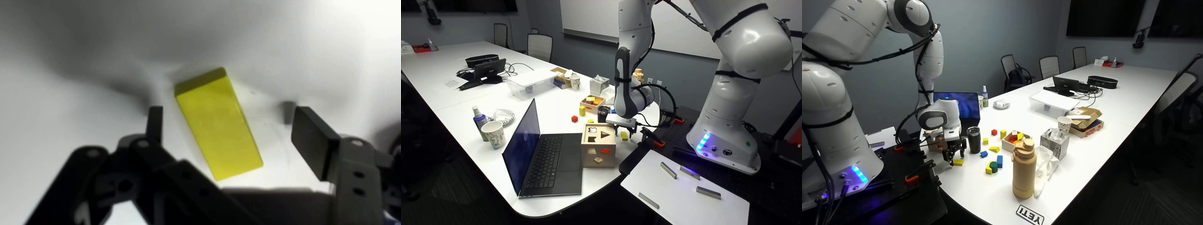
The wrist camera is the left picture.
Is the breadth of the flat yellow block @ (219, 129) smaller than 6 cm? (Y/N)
Y.
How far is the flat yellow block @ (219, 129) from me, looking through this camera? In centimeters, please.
15.9 cm.
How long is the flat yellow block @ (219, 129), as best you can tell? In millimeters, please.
60 mm.
